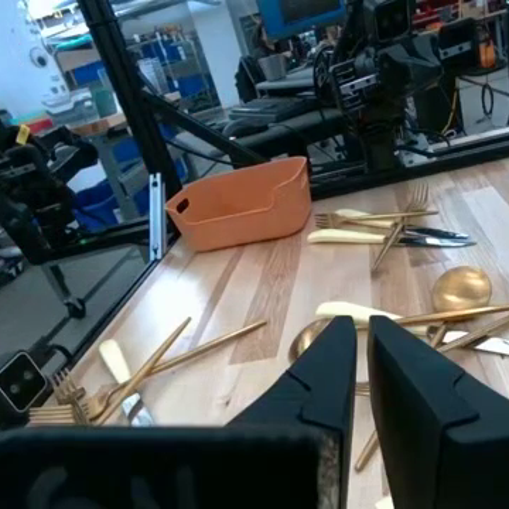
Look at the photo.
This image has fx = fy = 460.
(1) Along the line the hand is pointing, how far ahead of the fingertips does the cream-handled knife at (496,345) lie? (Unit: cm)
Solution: Roughly 21 cm
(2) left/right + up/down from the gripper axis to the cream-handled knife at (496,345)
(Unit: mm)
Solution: Right: 123 mm, then down: 132 mm
